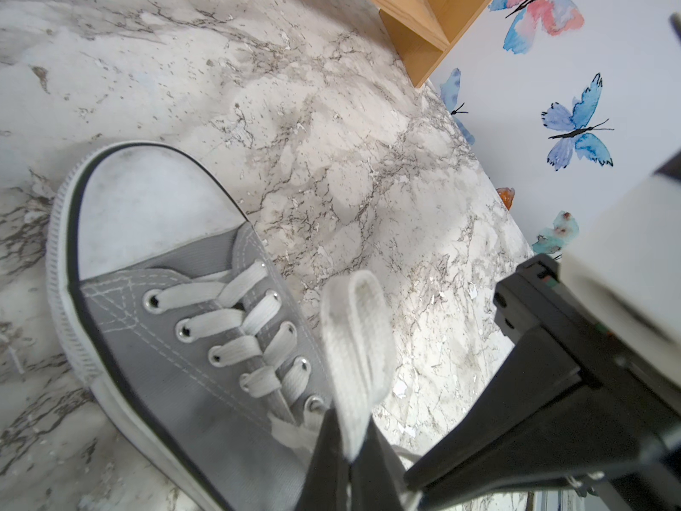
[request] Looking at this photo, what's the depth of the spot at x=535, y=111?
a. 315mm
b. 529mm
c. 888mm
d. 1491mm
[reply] b.
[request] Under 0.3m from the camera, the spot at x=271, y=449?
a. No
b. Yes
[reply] b.
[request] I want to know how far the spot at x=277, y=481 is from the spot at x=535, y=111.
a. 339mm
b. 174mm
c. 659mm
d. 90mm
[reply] c.
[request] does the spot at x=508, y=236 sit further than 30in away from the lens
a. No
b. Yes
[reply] a.
